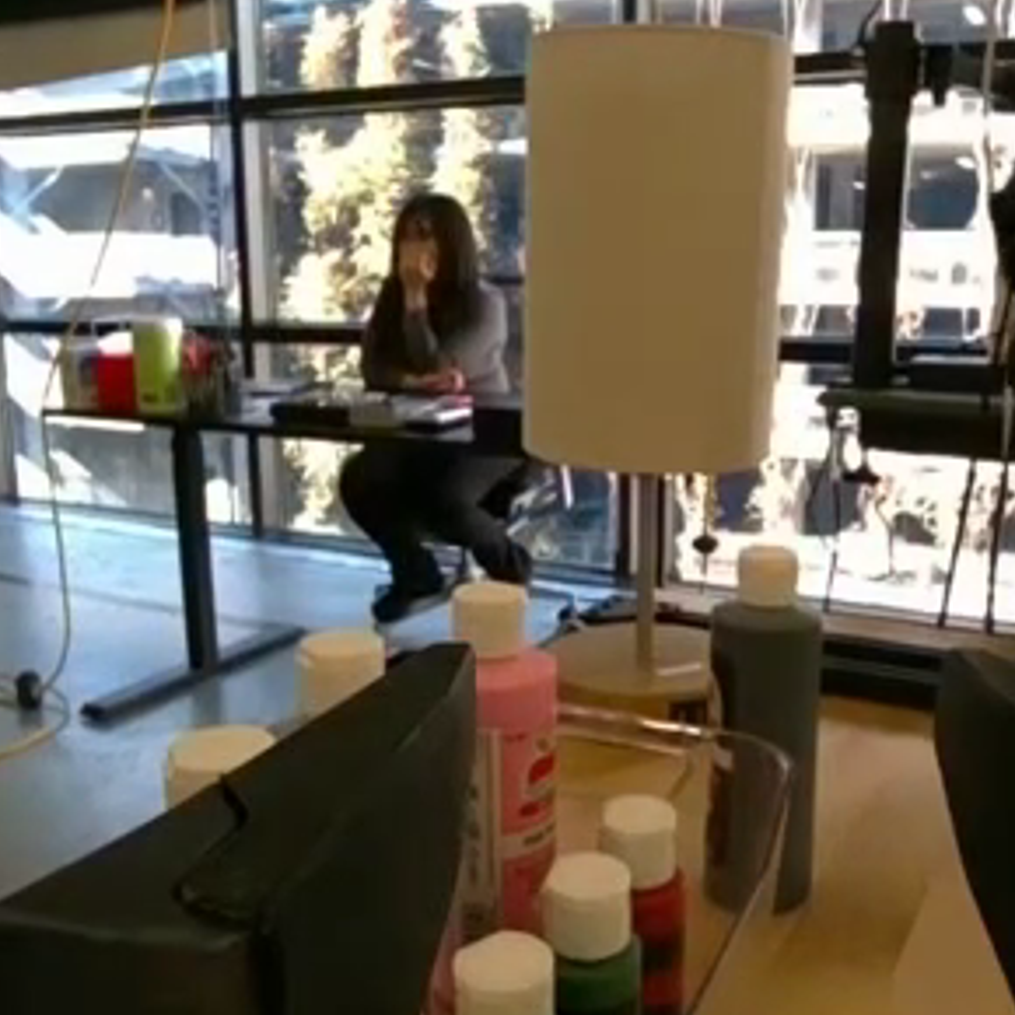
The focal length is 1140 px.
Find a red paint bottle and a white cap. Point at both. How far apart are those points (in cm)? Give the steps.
Red paint bottle: at (638, 817), depth ≈ 38.3 cm
White cap: at (505, 964), depth ≈ 30.3 cm
Gap across the image ≈ 4.2 cm
Depth gap = 38.3 - 30.3 = 8.0 cm
Straight-line distance = √(gap across the image² + depth gap²) = √(4.2² + 8.0²) = 9.0 cm
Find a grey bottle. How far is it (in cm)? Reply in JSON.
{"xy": [764, 628], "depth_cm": 48.5}
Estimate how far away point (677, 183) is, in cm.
62.4
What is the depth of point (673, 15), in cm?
342.7
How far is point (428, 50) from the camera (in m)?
3.674
